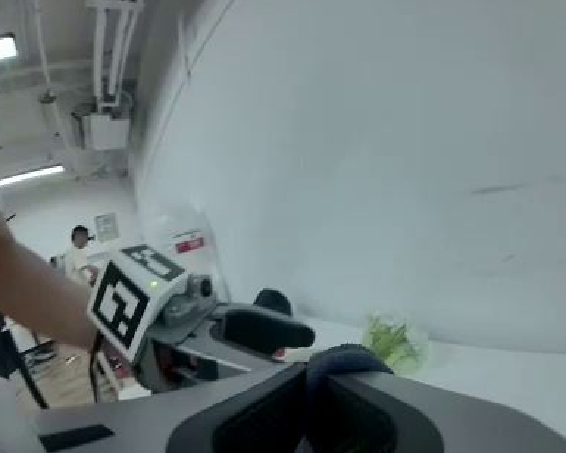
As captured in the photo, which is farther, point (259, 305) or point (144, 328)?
point (259, 305)

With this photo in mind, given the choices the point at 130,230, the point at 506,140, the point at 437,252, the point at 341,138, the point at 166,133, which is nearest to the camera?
the point at 506,140

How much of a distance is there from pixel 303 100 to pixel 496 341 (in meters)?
0.778

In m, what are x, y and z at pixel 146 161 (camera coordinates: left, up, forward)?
(1.720, 0.829, 2.614)

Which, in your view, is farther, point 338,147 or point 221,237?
point 221,237

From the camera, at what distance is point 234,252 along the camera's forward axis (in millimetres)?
1099

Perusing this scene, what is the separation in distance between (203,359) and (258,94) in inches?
33.66

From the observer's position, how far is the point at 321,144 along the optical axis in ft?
1.946

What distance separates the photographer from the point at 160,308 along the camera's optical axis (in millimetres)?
159

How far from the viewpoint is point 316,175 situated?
62.1 cm

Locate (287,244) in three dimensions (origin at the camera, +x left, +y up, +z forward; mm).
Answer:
(-14, -64, 772)

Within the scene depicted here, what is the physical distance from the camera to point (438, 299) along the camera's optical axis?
15.41 inches

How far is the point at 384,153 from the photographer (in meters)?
0.456

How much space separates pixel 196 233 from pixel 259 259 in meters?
0.565

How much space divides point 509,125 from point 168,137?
206.7 centimetres

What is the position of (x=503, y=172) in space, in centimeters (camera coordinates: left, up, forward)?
(-37.9, 10.6, 27.4)

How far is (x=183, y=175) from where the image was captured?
61.07 inches

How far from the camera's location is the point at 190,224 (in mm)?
1289

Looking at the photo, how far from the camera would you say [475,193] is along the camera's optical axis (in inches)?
12.57

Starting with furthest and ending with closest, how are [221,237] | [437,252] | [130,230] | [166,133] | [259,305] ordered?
[130,230] → [166,133] → [221,237] → [259,305] → [437,252]

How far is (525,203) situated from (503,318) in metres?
0.227

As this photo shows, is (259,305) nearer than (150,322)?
No

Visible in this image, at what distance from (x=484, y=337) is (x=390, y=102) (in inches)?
21.62
